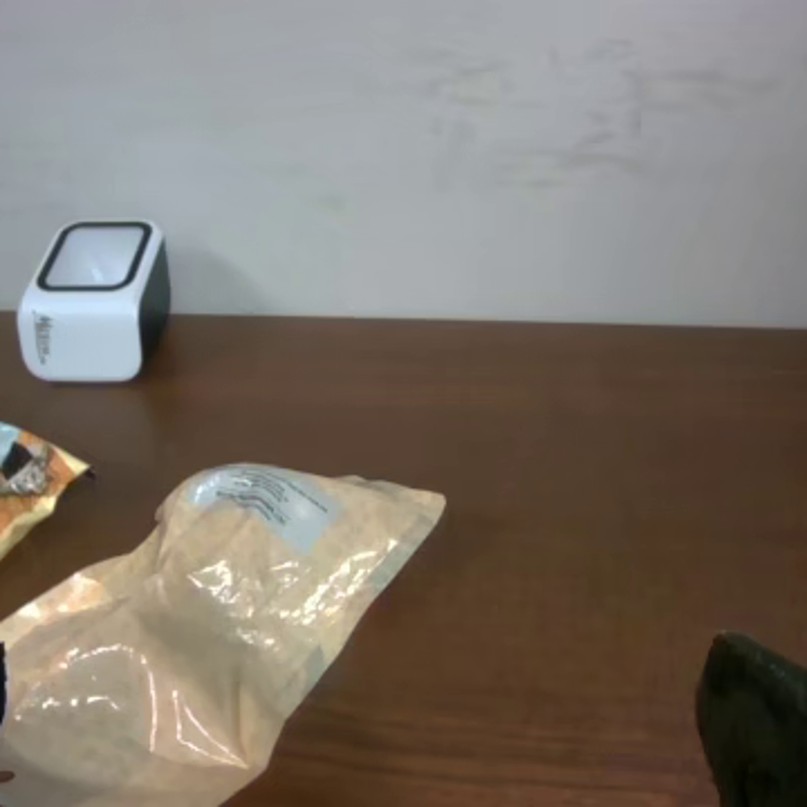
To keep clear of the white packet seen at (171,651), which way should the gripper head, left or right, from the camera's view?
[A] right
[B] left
A
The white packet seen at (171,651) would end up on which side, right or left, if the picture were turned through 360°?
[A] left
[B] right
A
